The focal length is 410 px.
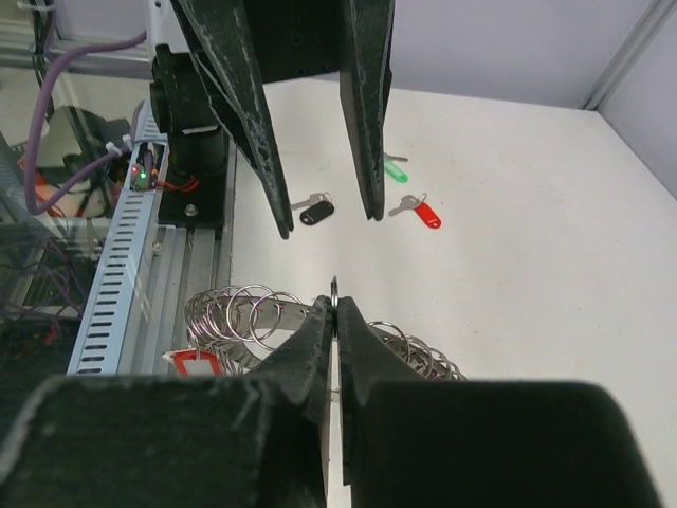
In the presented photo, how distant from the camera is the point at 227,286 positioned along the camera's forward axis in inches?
16.30

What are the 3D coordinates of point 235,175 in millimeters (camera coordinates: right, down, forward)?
(-132, -103, 520)

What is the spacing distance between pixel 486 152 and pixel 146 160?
1.628ft

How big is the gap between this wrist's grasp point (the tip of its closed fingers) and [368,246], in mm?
336

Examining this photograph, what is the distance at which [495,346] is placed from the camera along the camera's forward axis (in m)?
0.43

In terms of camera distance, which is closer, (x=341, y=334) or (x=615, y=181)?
(x=341, y=334)

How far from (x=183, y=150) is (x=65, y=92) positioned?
1.308 feet

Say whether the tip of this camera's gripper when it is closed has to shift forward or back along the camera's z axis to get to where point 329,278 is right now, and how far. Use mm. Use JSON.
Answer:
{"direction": "forward", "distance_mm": 294}

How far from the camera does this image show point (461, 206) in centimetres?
55.7

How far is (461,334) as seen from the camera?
1.403ft

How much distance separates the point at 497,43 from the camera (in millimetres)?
750

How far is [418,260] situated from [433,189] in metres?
0.14

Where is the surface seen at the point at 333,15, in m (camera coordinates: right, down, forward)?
(-0.002, -0.094, 0.160)

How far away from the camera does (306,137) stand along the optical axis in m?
0.59

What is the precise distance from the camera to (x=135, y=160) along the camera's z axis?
1.671 ft

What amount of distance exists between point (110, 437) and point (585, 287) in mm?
570

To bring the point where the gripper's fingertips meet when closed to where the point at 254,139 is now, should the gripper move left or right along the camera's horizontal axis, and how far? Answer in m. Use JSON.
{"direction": "left", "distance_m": 0.025}

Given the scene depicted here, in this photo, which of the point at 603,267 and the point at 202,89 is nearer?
the point at 202,89

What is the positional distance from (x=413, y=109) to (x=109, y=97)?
51.9 cm

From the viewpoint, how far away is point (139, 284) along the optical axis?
399 mm

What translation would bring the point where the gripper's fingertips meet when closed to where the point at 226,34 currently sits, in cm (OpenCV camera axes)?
(-3.2, -8.3, -2.9)

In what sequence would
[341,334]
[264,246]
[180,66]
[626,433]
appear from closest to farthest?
[626,433]
[341,334]
[180,66]
[264,246]

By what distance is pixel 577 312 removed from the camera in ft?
1.56

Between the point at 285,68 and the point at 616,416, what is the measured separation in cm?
17.6

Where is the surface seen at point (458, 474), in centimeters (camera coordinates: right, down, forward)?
(0.9, 1.6, 3.0)

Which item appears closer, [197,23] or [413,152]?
[197,23]

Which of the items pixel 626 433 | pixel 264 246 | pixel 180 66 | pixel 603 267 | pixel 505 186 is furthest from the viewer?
pixel 505 186
